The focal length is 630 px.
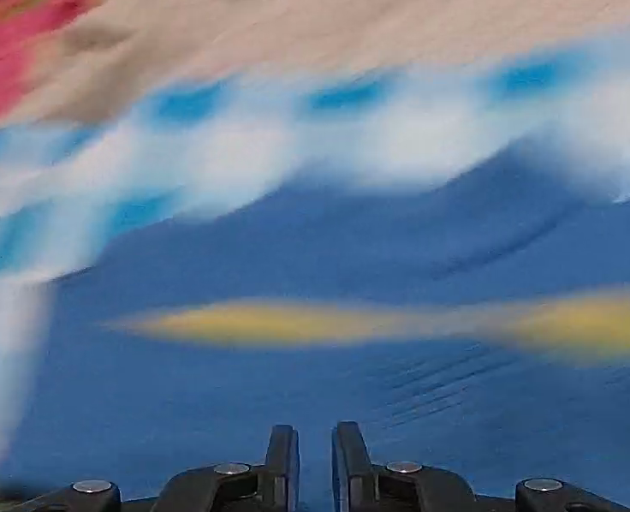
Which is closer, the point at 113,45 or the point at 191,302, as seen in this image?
the point at 191,302

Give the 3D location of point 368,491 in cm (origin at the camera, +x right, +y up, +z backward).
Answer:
(0.9, -3.8, -9.7)

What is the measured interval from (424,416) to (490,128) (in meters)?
0.186

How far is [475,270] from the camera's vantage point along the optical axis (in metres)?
0.256

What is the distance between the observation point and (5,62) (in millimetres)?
711

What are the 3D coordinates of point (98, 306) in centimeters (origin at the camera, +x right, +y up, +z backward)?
(-10.9, -2.5, -30.8)

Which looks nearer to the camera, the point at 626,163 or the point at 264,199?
the point at 626,163

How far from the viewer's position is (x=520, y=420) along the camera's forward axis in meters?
0.182

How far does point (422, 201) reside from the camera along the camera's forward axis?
11.49 inches

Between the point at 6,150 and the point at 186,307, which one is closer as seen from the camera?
the point at 186,307

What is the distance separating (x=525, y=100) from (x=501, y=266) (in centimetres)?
12.9

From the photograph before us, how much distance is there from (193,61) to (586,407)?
374mm

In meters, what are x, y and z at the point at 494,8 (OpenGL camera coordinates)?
(0.140, 0.195, -0.462)

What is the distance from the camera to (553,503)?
79 mm

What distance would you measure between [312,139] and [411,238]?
0.376ft

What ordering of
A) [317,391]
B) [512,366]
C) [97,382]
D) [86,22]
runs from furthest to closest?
[86,22] → [97,382] → [317,391] → [512,366]

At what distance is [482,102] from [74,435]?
27.1 centimetres

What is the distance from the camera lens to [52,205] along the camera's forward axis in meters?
0.396

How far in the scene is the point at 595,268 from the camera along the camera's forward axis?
0.236 metres

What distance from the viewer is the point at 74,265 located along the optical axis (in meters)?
0.350

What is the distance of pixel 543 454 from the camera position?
173mm

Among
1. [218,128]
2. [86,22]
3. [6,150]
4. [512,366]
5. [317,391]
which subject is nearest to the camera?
[512,366]

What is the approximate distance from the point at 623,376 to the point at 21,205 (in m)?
0.391
